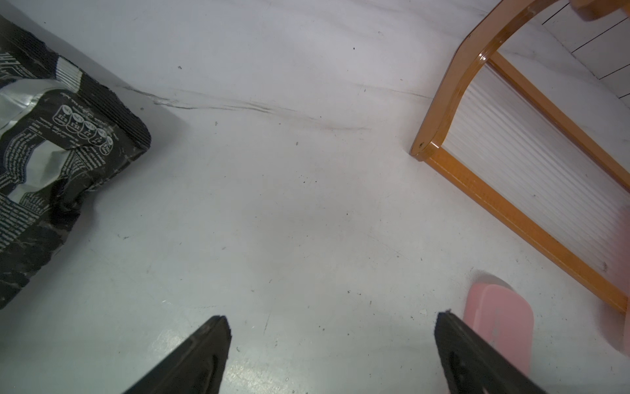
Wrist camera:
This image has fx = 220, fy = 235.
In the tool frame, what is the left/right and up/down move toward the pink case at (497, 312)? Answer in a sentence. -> To line the gripper up with the pink case at (497, 312) in its own frame, it should move 7.6 inches right and 5.1 inches down.
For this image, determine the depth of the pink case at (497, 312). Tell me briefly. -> Approximately 9.7 inches.
